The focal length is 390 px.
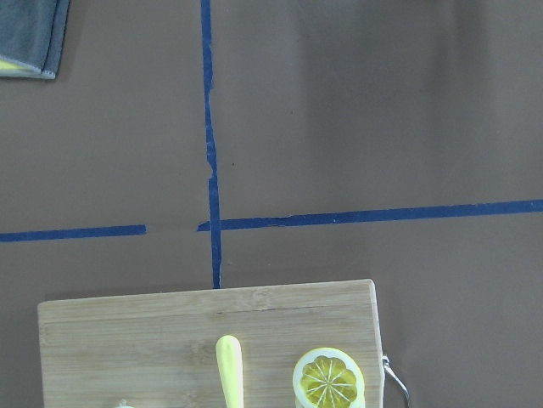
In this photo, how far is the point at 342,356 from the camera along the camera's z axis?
330mm

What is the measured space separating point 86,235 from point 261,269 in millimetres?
189

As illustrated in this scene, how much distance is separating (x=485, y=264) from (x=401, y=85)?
6.79 inches

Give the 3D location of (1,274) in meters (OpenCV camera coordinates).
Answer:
(-0.295, 0.078, 0.425)

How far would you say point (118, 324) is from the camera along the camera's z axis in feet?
1.243

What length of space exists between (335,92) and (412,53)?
7.5cm

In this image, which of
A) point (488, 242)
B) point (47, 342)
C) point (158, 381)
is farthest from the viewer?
point (47, 342)

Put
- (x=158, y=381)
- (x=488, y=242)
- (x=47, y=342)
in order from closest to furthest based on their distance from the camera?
(x=488, y=242)
(x=158, y=381)
(x=47, y=342)

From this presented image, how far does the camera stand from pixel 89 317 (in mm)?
386

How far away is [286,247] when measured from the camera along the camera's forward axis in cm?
36.7

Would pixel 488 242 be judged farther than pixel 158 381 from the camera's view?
No

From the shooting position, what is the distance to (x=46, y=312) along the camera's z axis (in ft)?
1.297

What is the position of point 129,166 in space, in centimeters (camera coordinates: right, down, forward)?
(-14.6, -3.7, 40.1)

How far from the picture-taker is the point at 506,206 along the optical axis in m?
0.333

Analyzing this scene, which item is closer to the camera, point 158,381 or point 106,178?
point 158,381

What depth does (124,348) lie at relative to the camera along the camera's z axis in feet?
1.235

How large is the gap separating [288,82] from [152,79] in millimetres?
141

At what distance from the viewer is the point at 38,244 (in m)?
0.418

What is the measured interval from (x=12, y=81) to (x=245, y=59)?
0.267 meters

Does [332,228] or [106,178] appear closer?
[332,228]

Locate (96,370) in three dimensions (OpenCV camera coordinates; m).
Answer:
(-0.171, 0.164, 0.382)

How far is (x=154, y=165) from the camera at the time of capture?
1.297 ft

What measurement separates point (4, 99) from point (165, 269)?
0.266 m
